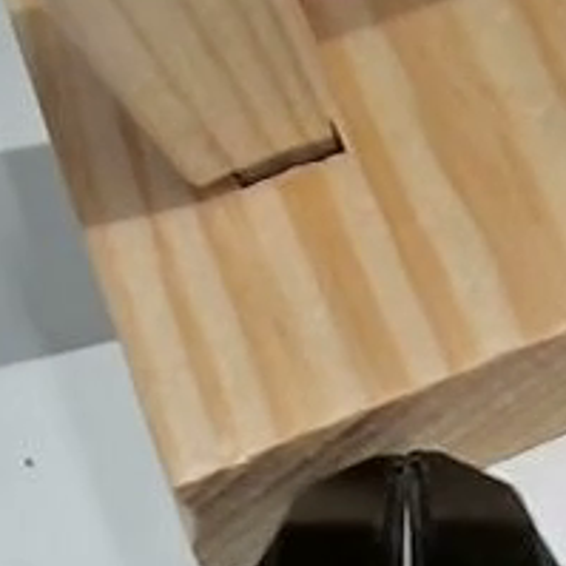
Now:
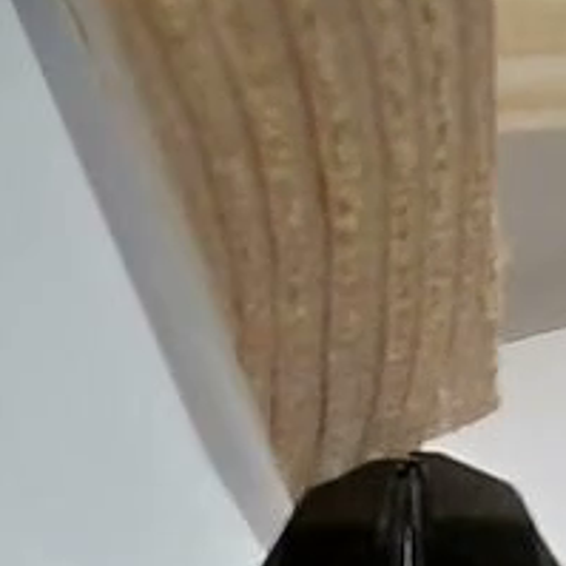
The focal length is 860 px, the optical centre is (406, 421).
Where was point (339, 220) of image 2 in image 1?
moved
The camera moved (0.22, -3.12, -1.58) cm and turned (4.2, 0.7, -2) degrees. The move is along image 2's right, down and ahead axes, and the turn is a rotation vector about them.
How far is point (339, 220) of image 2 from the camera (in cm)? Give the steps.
In image 1: it moved, so can't triangulate
Depth by eye ~ 8.5 cm
